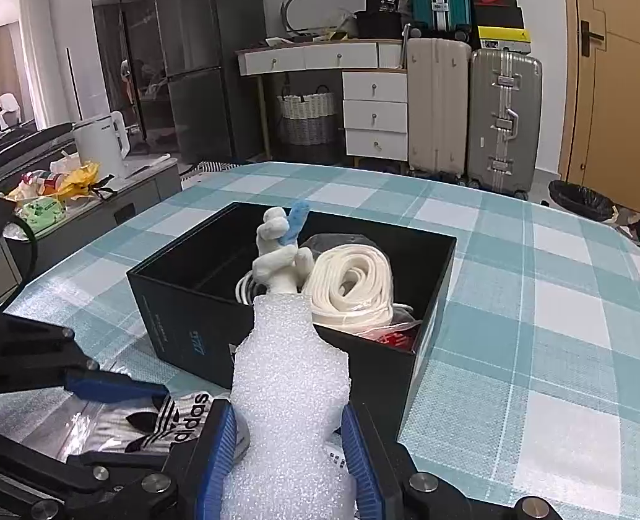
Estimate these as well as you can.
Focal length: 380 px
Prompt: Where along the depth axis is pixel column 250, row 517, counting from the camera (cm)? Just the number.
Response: 9

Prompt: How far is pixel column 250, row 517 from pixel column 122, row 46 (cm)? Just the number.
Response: 352

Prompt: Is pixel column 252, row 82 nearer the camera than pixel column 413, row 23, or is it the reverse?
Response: pixel column 413, row 23

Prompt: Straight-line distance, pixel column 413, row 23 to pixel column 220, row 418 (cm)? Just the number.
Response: 215

